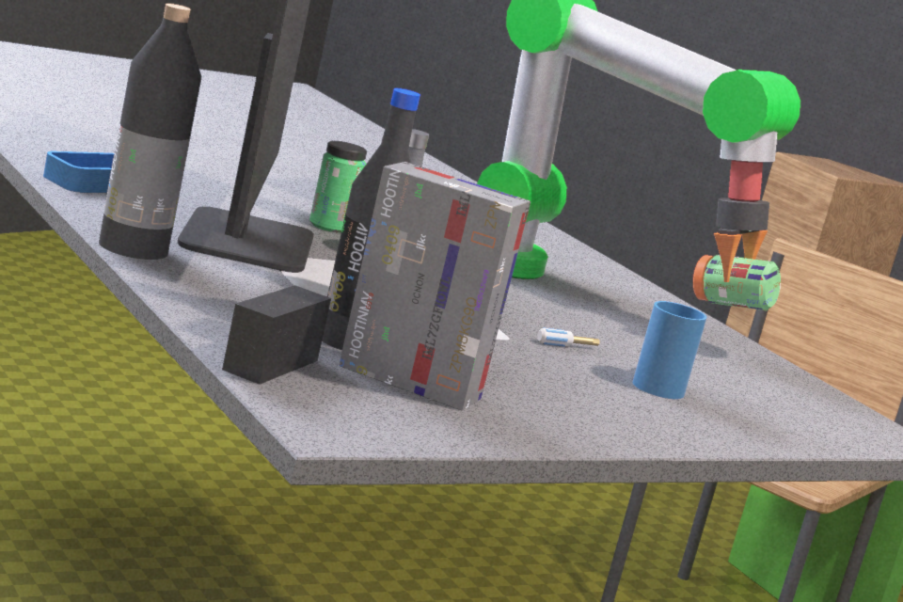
Do you know how wide the mug is?

around 0.06 metres

Longest side of the mug — how long?

around 0.12 metres

If you measured from the camera, would the mug or the jar located at (336, 183) be closer?

the mug

